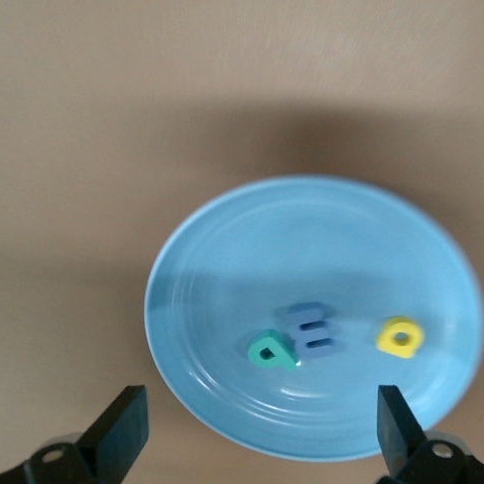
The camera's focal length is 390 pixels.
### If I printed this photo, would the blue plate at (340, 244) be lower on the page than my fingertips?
no

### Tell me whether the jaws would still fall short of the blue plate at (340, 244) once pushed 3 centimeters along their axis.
yes

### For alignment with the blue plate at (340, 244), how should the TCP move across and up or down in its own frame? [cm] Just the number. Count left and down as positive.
-4.0, -5.7

